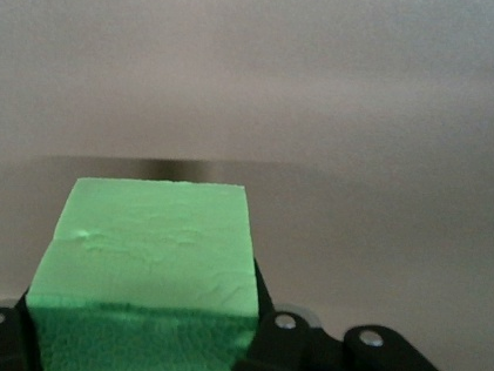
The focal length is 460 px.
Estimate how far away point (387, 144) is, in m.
0.191
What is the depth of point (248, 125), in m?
0.190
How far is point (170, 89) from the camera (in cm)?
18.5
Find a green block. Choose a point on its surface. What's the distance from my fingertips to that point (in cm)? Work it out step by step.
Where the fingertips would meet: pixel (153, 292), depth ≈ 16.4 cm
Green block: pixel (143, 291), depth ≈ 12.1 cm
Ahead = object depth - fingertip depth = 12.1 - 16.4 = -4.3 cm
Right of the fingertips ≈ 0.0 cm
Down from the fingertips ≈ -1.6 cm
Straight-line distance = √(ahead² + right² + down²) = √((-4.3)² + 0.0² + (-1.6)²) = 4.6 cm
